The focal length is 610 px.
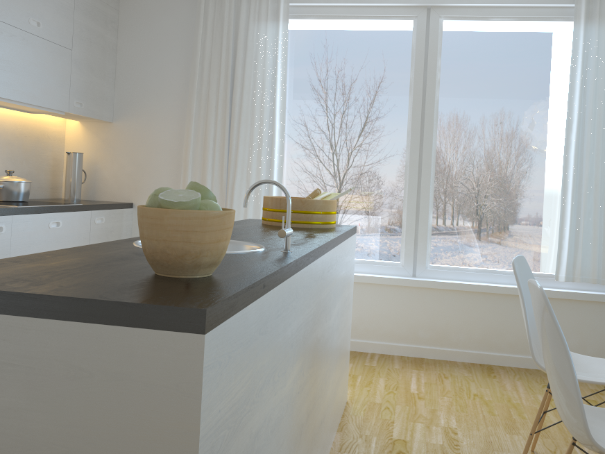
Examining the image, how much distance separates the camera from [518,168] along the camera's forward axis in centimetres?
422

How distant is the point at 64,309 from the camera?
3.36 ft

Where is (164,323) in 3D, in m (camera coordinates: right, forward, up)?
(-0.22, 0.99, -0.15)

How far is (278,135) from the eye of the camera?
4386mm

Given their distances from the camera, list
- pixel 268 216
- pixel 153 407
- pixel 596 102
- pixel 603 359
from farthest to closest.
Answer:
pixel 596 102
pixel 268 216
pixel 603 359
pixel 153 407

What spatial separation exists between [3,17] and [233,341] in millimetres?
3036

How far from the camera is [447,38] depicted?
426 cm

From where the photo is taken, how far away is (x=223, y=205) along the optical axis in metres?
4.44

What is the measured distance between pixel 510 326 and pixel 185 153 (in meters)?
2.59

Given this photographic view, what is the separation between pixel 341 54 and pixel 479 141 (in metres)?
1.17

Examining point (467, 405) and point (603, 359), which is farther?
point (467, 405)

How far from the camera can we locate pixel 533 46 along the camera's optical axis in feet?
13.6

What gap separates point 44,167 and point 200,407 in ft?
13.1

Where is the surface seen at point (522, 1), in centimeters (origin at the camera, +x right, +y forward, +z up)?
(149, 406, 153)

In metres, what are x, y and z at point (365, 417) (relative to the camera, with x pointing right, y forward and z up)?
(0.32, 3.16, -0.96)

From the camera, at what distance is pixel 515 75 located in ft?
13.7

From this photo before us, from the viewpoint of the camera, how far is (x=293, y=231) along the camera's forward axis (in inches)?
105

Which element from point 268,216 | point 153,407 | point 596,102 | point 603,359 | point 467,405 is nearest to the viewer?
point 153,407

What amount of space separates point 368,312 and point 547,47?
2.22m

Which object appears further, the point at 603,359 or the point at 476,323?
the point at 476,323

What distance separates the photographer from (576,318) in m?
4.12

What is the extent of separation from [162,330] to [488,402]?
290 centimetres

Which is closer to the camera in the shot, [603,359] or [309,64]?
[603,359]
